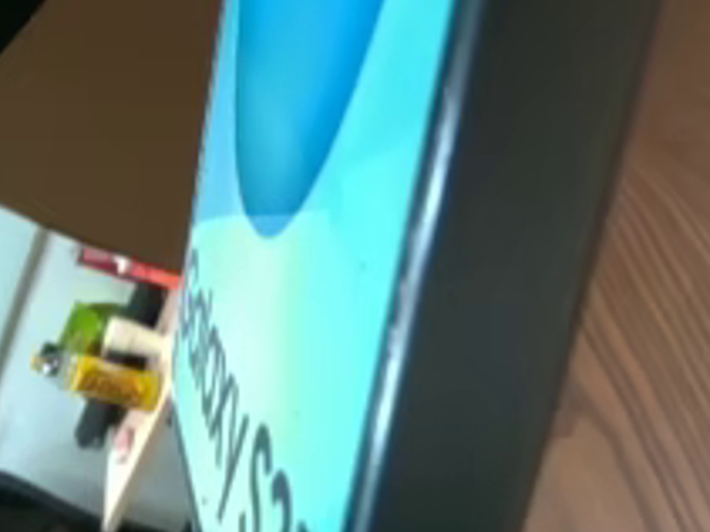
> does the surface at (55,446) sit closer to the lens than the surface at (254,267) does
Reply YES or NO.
NO
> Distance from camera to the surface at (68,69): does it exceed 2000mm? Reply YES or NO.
NO
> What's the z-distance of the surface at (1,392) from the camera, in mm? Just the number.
2872
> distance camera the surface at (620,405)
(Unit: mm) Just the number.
563
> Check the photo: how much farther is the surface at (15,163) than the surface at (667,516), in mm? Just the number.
341
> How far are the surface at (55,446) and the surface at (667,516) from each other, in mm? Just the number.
2668
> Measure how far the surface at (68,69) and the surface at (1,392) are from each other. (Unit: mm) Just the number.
2239
